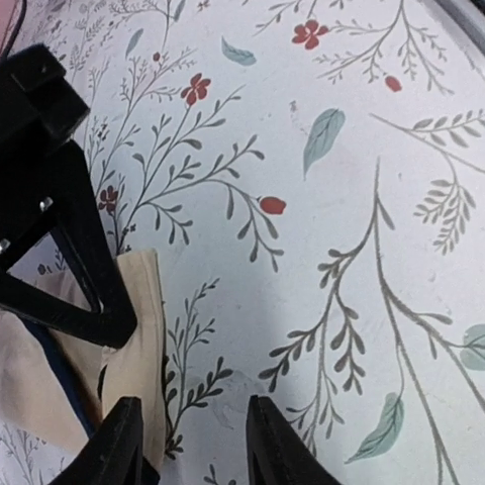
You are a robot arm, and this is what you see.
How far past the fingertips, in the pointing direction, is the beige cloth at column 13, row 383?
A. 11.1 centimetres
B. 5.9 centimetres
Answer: B
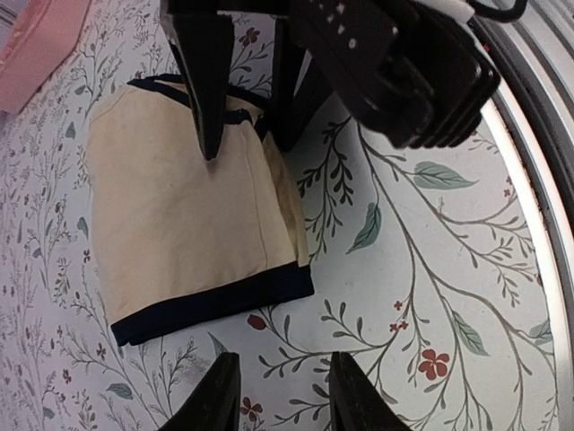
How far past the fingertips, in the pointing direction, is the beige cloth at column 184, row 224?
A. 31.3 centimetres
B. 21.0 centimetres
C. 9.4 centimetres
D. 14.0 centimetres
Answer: C
